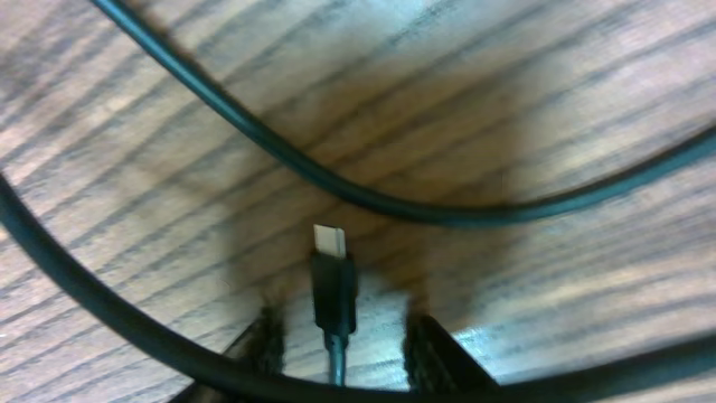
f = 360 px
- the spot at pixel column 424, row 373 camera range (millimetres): 82
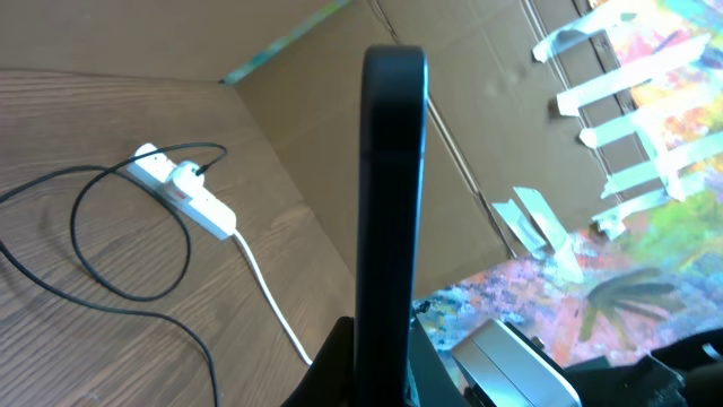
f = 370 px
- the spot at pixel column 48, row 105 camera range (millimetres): 491
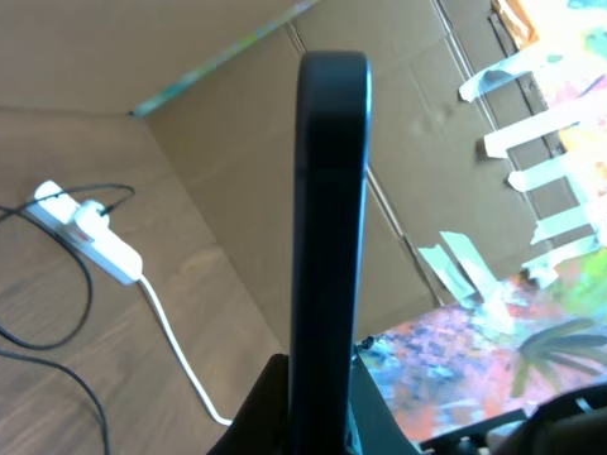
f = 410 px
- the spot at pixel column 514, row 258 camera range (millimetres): 1033
